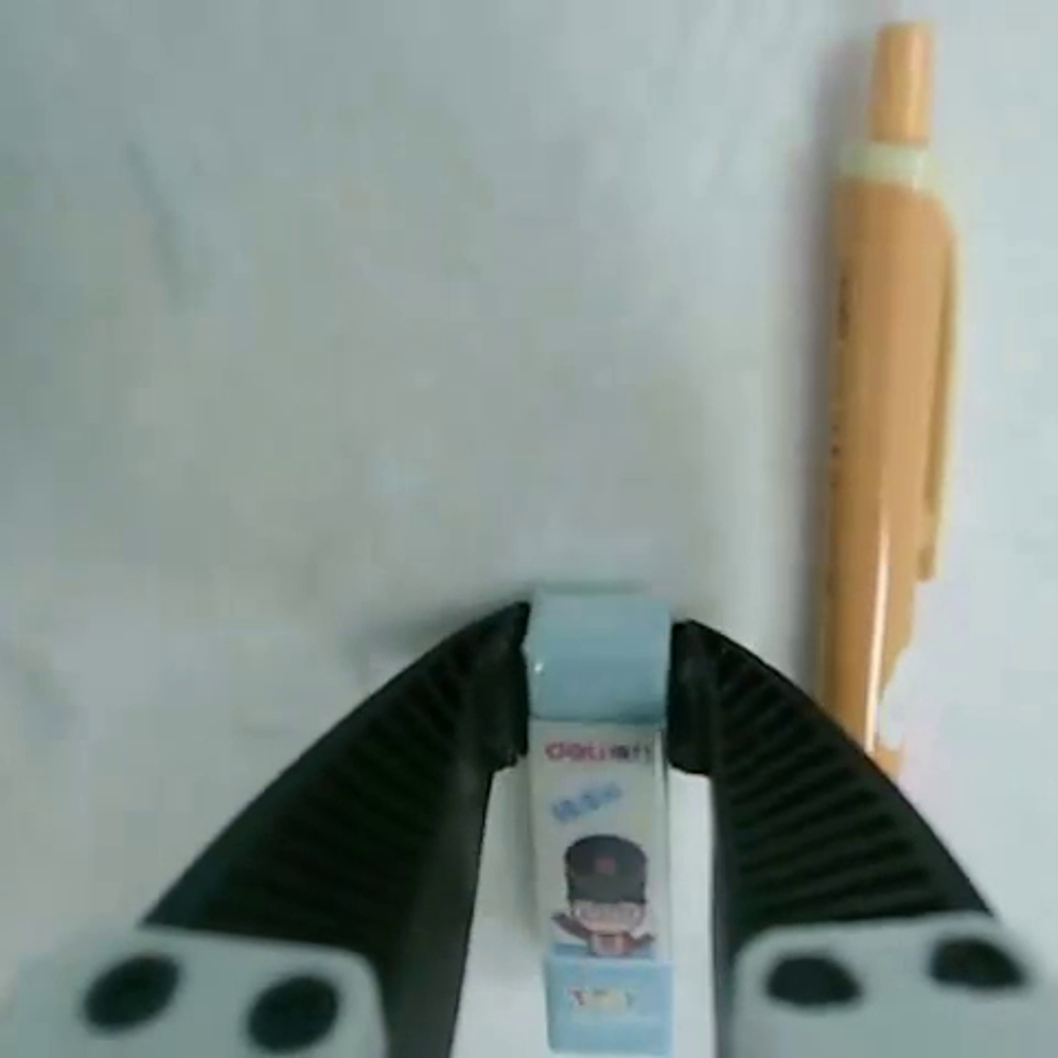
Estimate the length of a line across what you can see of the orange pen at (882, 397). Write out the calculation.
True size ~ 1.8 cm
Endpoints: (826, 396), (952, 400)
Size in the image = sqrt((952 - 826)**2 + (400 - 396)**2) = 126 px
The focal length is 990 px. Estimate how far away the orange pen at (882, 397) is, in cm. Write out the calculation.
Depth = focal length * true size / size in the image = 990 * 1.8 / 126 = 14.1 cm
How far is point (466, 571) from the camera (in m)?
0.145
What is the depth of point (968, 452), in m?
0.149
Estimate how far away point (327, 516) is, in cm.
14.0
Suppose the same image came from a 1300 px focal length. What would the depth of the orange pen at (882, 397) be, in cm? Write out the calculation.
Depth = focal length * true size / size in the image = 1300 * 1.8 / 126 = 18.6 cm
